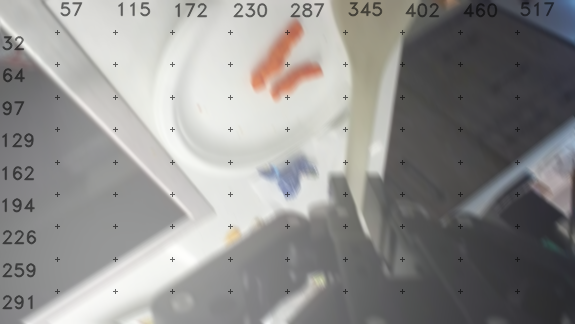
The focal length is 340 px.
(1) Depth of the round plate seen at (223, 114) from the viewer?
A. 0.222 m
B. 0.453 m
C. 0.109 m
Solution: A
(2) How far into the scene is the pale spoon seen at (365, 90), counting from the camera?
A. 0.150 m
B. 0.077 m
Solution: A
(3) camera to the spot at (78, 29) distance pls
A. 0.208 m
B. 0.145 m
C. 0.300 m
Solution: B
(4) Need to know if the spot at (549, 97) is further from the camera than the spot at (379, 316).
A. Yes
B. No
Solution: A
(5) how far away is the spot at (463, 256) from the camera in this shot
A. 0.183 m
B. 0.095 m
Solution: B
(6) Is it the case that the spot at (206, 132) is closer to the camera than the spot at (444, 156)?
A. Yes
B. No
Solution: A
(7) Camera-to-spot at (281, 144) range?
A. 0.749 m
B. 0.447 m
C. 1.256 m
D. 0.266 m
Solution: D
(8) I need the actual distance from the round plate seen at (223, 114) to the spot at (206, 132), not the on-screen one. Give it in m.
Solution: 0.016 m
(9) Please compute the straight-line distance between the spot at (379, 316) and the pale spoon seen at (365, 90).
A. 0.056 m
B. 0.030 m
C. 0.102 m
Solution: C
